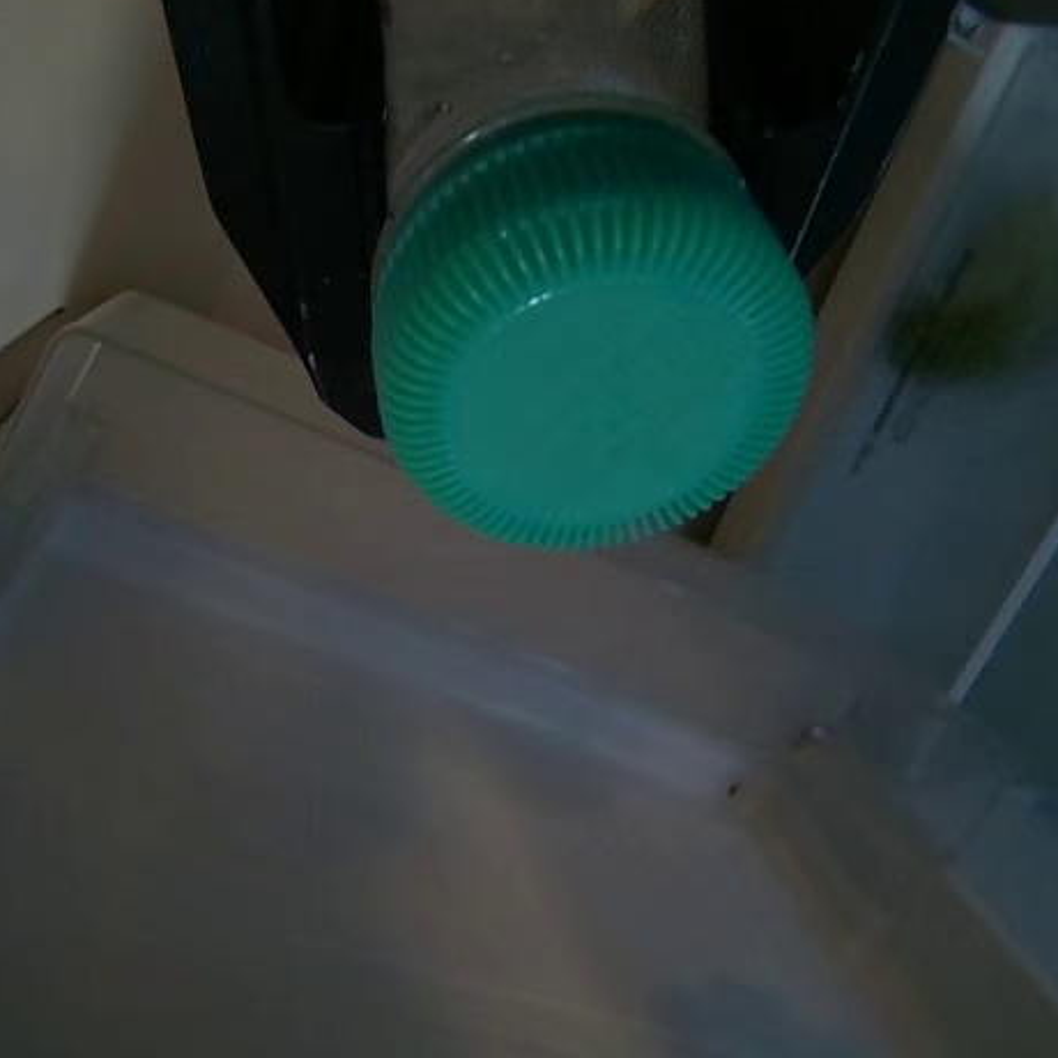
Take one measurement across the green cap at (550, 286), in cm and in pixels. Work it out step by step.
Real size ~ 3.4 cm
Opposite edges: (469, 149), (687, 517)
Size in the image = sqrt((687 - 469)**2 + (517 - 149)**2) = 428 px
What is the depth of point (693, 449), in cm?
7.1
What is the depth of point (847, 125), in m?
0.070
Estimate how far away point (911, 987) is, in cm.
37.8
